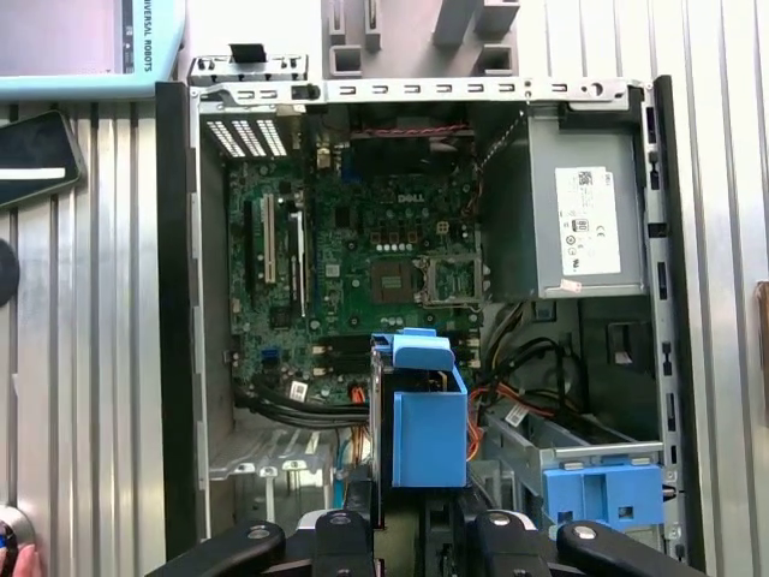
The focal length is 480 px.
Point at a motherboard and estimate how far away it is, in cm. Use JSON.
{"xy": [343, 257], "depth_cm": 47.1}
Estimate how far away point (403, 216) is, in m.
0.48
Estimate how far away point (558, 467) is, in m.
0.33
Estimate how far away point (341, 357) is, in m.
0.46
